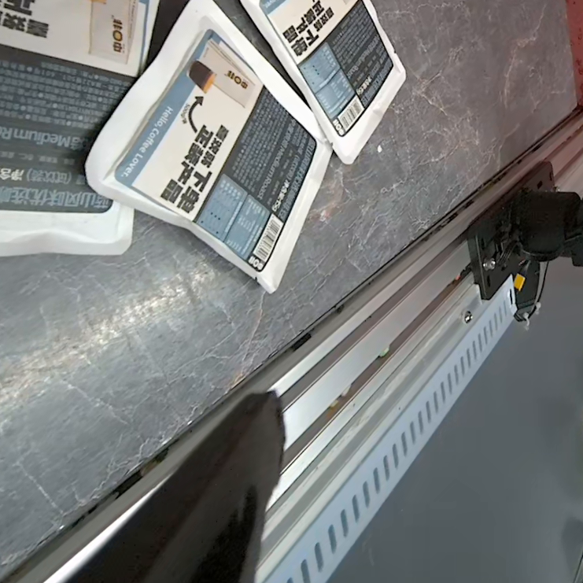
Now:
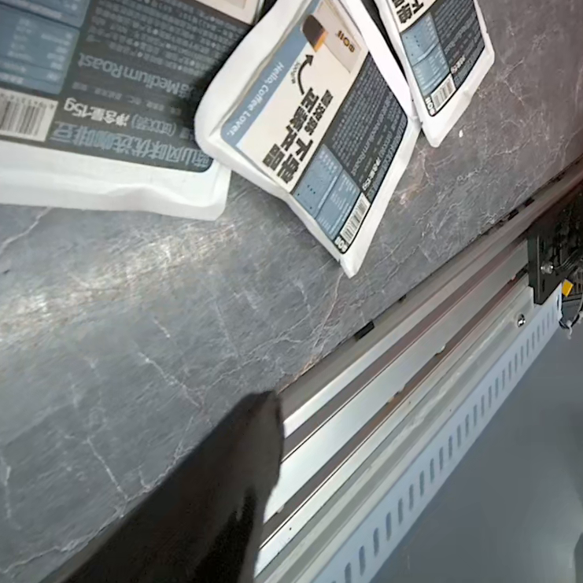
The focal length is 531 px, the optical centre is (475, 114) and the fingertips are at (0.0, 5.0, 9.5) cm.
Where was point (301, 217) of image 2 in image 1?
[209, 242]
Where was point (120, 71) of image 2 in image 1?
[10, 133]
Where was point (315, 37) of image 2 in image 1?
[203, 79]
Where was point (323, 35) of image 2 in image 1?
[212, 77]
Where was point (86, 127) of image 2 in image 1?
out of view
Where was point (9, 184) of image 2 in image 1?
out of view
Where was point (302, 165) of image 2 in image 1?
[202, 195]
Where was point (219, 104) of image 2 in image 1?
[111, 150]
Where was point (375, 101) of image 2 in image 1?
[276, 130]
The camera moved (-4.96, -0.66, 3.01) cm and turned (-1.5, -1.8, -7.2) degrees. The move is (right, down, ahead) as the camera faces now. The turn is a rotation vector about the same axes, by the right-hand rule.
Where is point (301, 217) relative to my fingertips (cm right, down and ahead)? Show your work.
In image 1: (209, 242)
Lens distortion: small
With the camera's turn undone = (209, 242) rotated by (1.5, 1.8, 7.2) degrees = (218, 193)
Disparity in x = 218 − 301 = -83 px
Pixels from centre = 218 − 475 = -257 px
Depth = (focal length × move right − pixels from centre × move ahead) ÷ disparity = (531 × (-4.96) − (-257) × 3.01) ÷ (-83) = (-2633.76 − (-773.57)) ÷ (-83) = -1860.19 ÷ (-83) = 22.4 cm
Right of the camera ≈ -7.3 cm
Down from the camera ≈ 4.1 cm
Offset = (right, down, depth) − fingertips = (-7.3, 4.1, 22.4) − (0.0, 5.0, 9.5) = (-7.3, -0.9, 12.9) cm
Would the fingertips close on that exact spot? no
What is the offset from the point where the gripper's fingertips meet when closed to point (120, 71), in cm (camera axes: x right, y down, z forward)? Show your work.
In image 1: (10, 133)
Lens distortion: small
With the camera's turn undone = (10, 133) rotated by (1.5, 1.8, 7.2) degrees = (40, 63)
Disparity in x = 40 − 120 = -80 px
Pixels from centre = 40 − 475 = -435 px
Depth = (focal length × move right − pixels from centre × move ahead) ÷ disparity = (531 × (-4.96) − (-435) × 3.01) ÷ (-80) = (-2633.76 − (-1309.35)) ÷ (-80) = -1324.41 ÷ (-80) = 16.6 cm
Right of the camera = (x − centre x) × depth ÷ focal length = (120 − 475) × 16.6 ÷ 531 = -11.1 cm
Down from the camera = (y − centre y) × depth ÷ focal length = (71 − 114) × 16.6 ÷ 531 = -1.3 cm
Offset = (right, down, depth) − fingertips = (-11.1, -1.3, 16.6) − (0.0, 5.0, 9.5) = (-11.1, -6.3, 7.1) cm
Would the fingertips close on that exact spot? no
